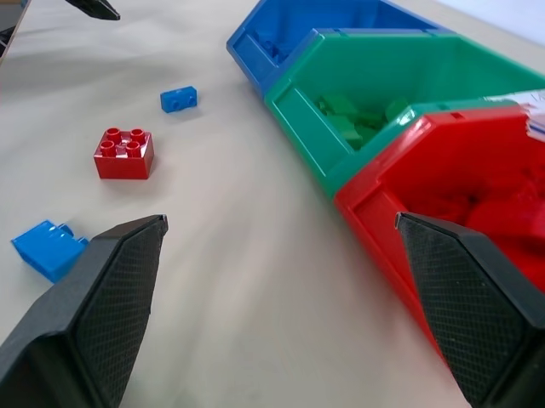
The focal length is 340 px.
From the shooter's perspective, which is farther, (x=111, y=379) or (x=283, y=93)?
(x=283, y=93)

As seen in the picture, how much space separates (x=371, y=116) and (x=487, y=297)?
0.754ft

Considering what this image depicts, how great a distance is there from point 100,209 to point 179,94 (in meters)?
0.125

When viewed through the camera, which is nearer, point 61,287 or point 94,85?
point 61,287

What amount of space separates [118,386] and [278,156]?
0.220m

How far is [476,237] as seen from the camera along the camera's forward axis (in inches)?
2.96

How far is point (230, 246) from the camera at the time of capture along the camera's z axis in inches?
8.09

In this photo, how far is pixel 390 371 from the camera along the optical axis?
0.513ft

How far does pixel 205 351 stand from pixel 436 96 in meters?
0.286

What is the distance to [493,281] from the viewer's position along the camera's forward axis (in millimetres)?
63

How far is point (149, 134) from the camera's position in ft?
0.759

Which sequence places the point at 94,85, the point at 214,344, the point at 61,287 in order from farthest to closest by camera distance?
the point at 94,85, the point at 214,344, the point at 61,287

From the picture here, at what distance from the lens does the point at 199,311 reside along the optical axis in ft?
0.566

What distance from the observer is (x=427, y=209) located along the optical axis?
0.640 feet

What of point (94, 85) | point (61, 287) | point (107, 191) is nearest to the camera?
point (61, 287)

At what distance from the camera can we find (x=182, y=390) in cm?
14.5

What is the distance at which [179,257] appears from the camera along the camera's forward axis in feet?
0.641

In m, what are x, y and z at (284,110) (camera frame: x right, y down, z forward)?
(0.013, -0.070, 0.251)

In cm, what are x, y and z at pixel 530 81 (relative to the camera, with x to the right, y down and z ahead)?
(19.3, -9.0, 24.5)

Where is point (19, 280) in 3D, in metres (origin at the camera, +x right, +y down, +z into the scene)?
(-0.125, 0.039, 0.167)

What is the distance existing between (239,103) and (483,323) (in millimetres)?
293

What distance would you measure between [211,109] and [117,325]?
0.871 ft

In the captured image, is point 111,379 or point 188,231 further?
point 188,231
